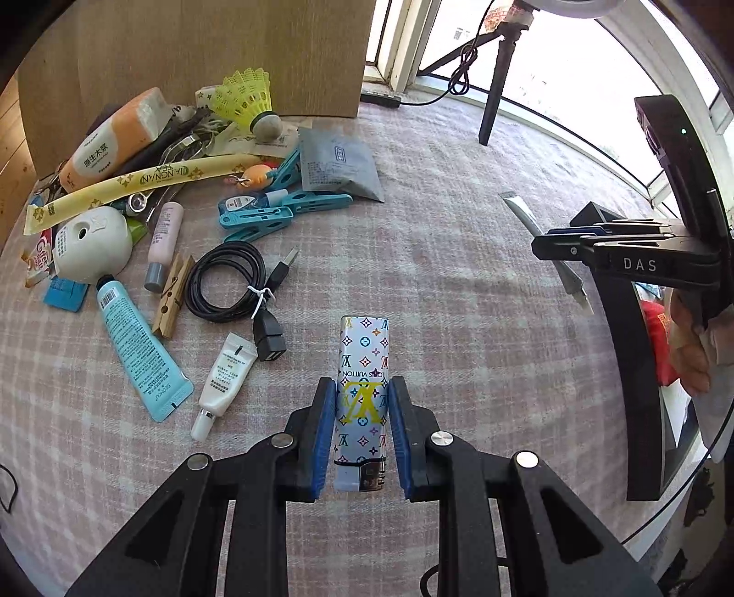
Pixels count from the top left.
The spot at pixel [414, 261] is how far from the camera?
204 mm
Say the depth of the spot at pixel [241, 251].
171 mm
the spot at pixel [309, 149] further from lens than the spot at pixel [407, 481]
yep
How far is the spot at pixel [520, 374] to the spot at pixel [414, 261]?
117 mm
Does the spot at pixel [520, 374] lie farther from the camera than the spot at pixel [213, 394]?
yep
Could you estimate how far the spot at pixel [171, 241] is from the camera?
164 mm
